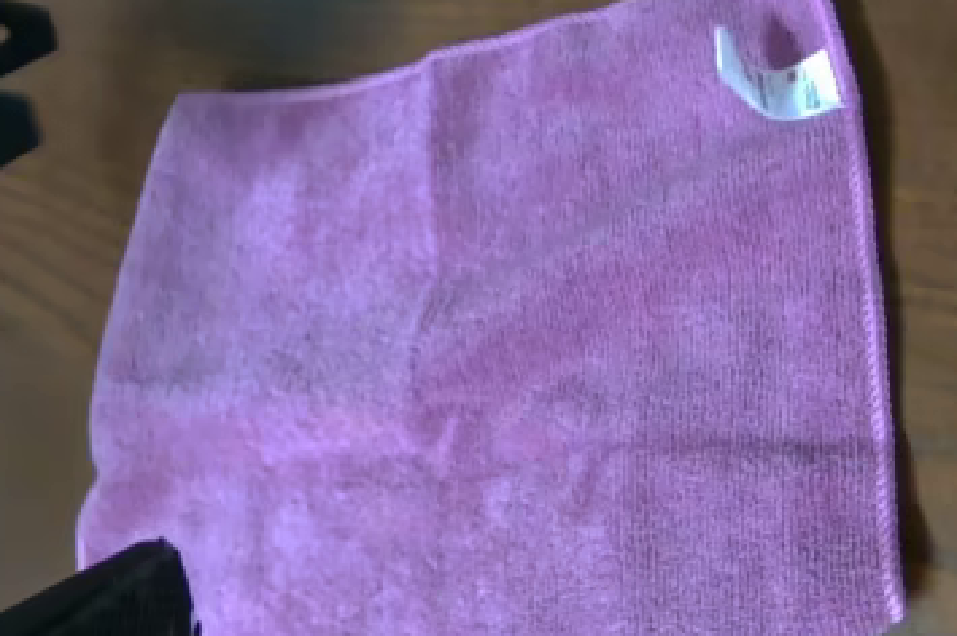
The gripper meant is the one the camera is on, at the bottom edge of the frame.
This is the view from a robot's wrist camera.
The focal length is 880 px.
What distance is the small white tag seen at (791, 95) from the robot's fingertips in centimetres? A rough figure will do.
=> roughly 17 cm
How far in front of the end effector tip, along its axis, is the mauve cloth seen at (491, 397) in centimetres? A rough figure will do.
=> roughly 15 cm
Should the end effector go left or right so it's aligned with the mauve cloth seen at (491, 397)?
=> left
